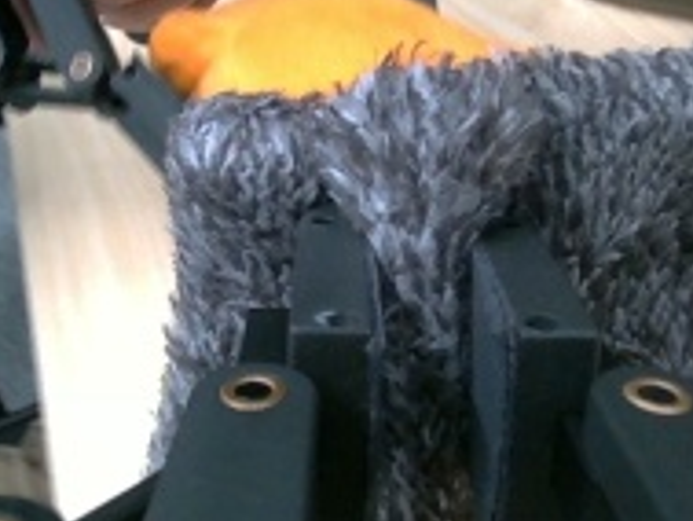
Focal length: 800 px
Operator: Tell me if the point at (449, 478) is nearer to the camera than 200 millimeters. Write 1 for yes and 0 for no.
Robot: 1
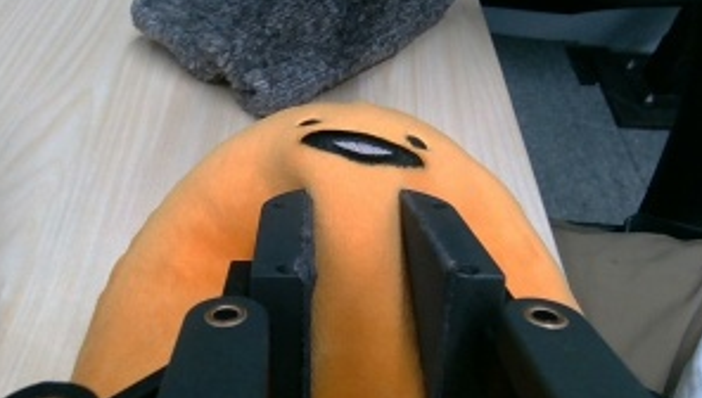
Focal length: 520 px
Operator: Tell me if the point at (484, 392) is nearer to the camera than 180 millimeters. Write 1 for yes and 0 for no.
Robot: 1
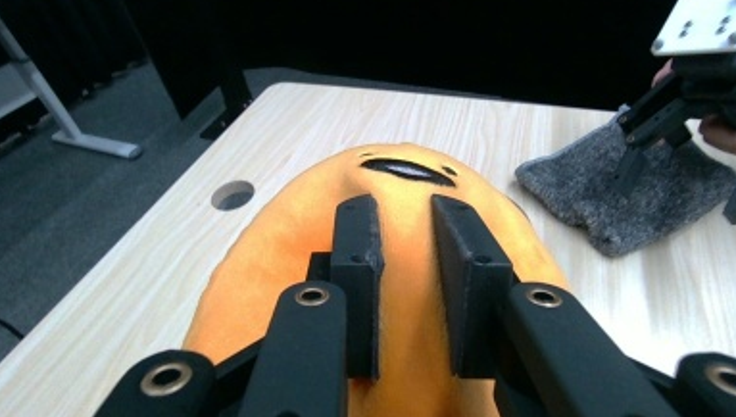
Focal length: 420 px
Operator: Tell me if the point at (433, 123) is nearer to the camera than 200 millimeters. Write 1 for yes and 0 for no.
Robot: 0
